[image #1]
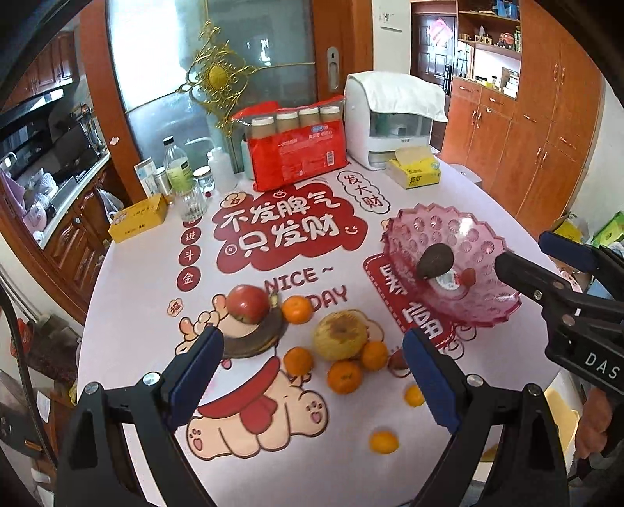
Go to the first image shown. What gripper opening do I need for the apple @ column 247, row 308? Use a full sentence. To fit around the apple @ column 247, row 308, the fingers should spread 0.065 m.
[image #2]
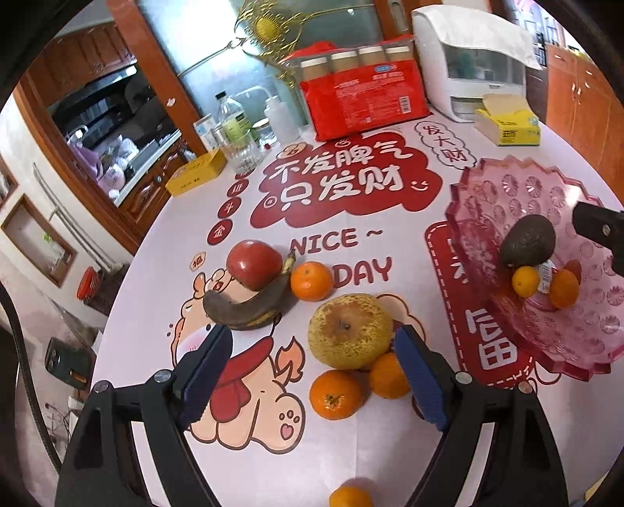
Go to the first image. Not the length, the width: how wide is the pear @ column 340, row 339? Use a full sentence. The width across the pear @ column 340, row 339 works out to 0.068 m.
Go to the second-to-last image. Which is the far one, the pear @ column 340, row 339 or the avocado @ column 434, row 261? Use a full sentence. Looking at the pear @ column 340, row 339 and the avocado @ column 434, row 261, the one further back is the avocado.
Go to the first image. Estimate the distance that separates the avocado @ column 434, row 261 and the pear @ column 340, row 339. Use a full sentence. A straight line from the avocado @ column 434, row 261 to the pear @ column 340, row 339 would be 0.217 m long.
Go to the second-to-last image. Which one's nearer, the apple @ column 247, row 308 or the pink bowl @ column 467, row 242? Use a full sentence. Between the pink bowl @ column 467, row 242 and the apple @ column 247, row 308, the nearer to the camera turns out to be the apple.
